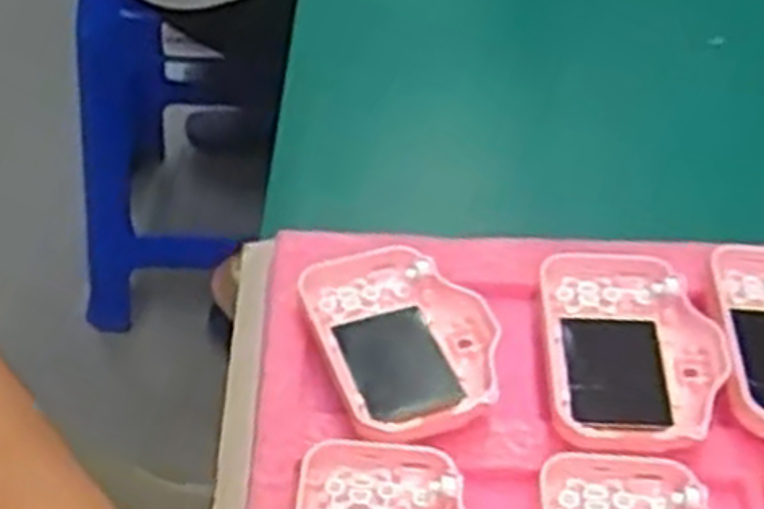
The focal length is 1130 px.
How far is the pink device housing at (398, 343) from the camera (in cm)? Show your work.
Edges: (308, 323), (497, 323)
Real size: about 6.9 cm
Apparent size = 497 - 308 = 189 px
Depth = focal length * real size / apparent size = 1130 * 6.9 / 189 = 41.3 cm
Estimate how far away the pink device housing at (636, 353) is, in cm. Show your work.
Edges: (636, 254), (636, 453)
Real size: about 7.1 cm
Apparent size = 453 - 254 = 199 px
Depth = focal length * real size / apparent size = 1130 * 7.1 / 199 = 40.3 cm
